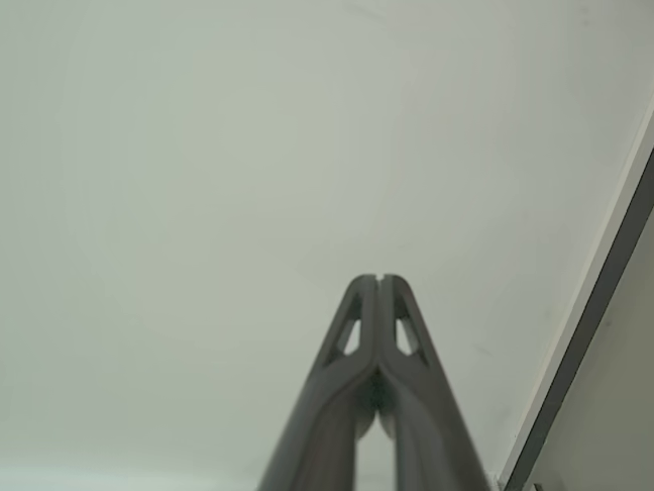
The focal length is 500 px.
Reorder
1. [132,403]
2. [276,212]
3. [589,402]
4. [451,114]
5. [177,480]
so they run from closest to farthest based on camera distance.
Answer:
1. [451,114]
2. [276,212]
3. [589,402]
4. [132,403]
5. [177,480]

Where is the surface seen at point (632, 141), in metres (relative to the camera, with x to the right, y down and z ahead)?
(0.429, -0.148, 0.657)

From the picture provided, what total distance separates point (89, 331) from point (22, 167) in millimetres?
293

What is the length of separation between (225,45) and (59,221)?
1.185ft

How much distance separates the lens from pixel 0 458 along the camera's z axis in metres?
1.05

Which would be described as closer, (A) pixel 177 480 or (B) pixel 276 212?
(B) pixel 276 212

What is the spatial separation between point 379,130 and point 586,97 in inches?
11.05

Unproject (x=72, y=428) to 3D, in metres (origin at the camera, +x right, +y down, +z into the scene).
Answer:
(-0.490, 0.354, 0.996)

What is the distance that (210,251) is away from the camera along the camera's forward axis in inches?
30.58

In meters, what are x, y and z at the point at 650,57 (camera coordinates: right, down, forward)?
(0.417, -0.246, 0.599)

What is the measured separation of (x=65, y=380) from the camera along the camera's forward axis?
3.038 feet

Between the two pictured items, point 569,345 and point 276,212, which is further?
point 569,345

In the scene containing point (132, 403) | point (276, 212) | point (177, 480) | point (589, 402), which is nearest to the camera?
point (276, 212)

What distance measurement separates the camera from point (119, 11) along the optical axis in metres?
0.61

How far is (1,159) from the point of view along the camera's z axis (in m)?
0.71

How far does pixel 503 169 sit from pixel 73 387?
832 millimetres

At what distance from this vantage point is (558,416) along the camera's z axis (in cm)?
93.0

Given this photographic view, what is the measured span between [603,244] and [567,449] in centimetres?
42.7

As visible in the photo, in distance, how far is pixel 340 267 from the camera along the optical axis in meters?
0.78

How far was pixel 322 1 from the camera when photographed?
59.0 centimetres

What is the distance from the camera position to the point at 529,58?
608 millimetres

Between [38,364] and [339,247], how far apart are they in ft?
1.88

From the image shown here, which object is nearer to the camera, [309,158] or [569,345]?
[309,158]
